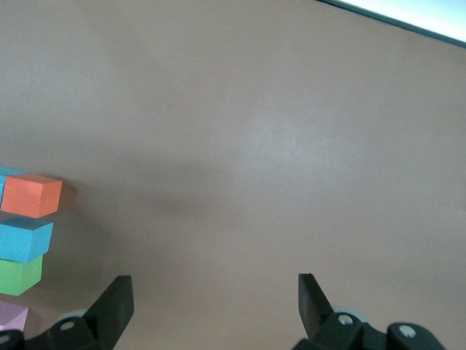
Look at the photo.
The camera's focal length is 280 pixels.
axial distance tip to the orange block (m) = 0.30
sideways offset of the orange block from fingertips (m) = left 0.32
